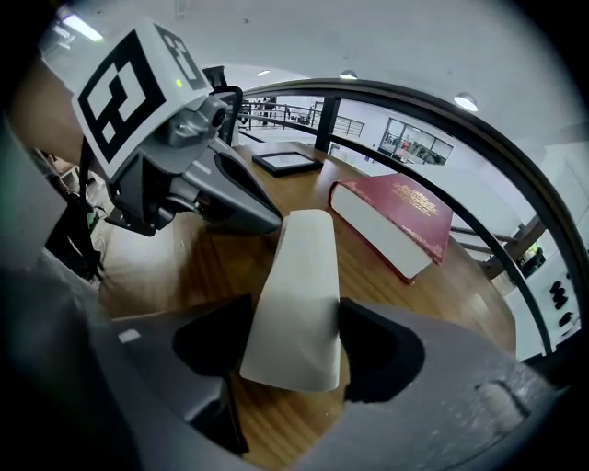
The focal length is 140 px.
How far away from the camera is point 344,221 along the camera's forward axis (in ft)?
0.675

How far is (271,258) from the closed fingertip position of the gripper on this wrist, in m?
0.050

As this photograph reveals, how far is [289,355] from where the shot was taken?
68 millimetres

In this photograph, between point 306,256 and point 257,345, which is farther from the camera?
point 306,256

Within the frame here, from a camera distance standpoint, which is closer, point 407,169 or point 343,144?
point 407,169

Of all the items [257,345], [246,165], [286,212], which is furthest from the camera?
[286,212]

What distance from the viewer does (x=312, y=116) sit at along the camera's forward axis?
3752mm

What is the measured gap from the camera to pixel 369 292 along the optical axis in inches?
5.19

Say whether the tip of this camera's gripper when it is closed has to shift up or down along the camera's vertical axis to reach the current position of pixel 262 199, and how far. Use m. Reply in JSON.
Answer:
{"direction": "up", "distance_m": 0.087}

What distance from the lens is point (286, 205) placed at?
0.214 m

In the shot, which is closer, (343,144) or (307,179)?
(307,179)

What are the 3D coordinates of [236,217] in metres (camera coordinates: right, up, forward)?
(-0.047, 0.011, 0.106)

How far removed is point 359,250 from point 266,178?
21.8cm

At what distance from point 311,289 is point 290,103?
17.851 ft

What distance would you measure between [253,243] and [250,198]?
0.060 metres

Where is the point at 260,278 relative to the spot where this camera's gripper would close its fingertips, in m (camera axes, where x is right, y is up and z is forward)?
(-0.026, 0.008, 0.022)

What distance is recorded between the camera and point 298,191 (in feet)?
0.808

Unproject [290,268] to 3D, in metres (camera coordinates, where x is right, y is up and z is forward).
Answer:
(-0.004, -0.028, 0.106)

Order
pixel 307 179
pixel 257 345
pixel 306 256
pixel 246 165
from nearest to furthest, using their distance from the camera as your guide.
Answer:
pixel 257 345, pixel 306 256, pixel 246 165, pixel 307 179

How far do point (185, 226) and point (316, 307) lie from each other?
181mm

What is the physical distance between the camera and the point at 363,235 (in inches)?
7.20

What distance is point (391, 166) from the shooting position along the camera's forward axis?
0.367 metres

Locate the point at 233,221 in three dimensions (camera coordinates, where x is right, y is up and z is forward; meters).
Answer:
(-0.050, 0.008, 0.108)

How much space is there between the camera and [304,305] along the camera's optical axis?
89 mm

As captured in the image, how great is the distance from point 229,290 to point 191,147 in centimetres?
12.0

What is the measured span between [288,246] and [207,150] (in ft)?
0.343

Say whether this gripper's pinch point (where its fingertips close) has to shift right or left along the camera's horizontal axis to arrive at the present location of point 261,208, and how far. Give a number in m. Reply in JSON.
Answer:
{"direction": "left", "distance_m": 0.022}
